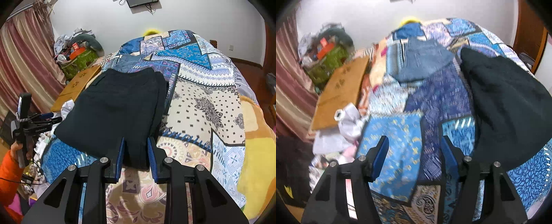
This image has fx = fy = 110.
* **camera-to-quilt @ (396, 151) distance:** 21.0 cm
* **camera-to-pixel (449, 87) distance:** 22.0 cm
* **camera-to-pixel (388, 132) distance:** 25.1 cm
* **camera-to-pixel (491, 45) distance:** 38.8 cm
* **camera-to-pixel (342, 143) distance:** 37.5 cm
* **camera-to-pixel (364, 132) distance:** 27.0 cm
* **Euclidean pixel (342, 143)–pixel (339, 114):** 13.6 cm
